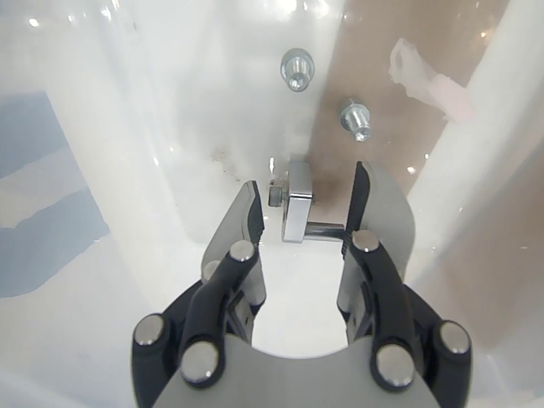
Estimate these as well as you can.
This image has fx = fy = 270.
(1) need width of the bolt at (x=353, y=113)
[centimeters]
Solution: 1.2cm
(2) Compute the depth of the bolt at (x=353, y=113) in camera coordinates. [centimeters]
Solution: 11.3cm
(3) Compute the real length of the bolt at (x=353, y=113). [centimeters]
Solution: 1.8cm
